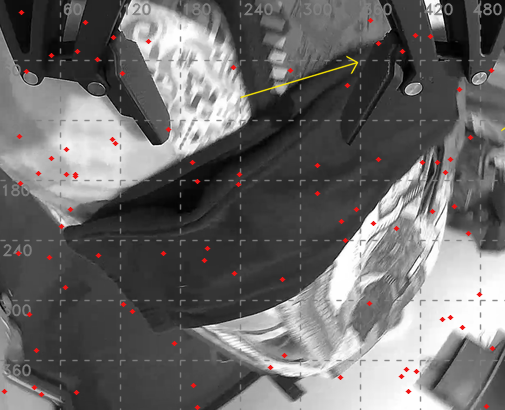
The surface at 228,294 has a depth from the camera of 7.3 inches.
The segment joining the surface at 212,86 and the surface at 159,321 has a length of 7.7 inches.
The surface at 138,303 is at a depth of 7.3 inches.
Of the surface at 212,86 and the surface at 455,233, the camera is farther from the surface at 455,233.
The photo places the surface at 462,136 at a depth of 34.2 inches.
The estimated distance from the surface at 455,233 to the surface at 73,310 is 91.5 inches.
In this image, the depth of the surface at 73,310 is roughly 26.6 inches.
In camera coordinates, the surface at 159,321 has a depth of 7.9 inches.
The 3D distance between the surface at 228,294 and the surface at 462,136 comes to 50.5 inches.
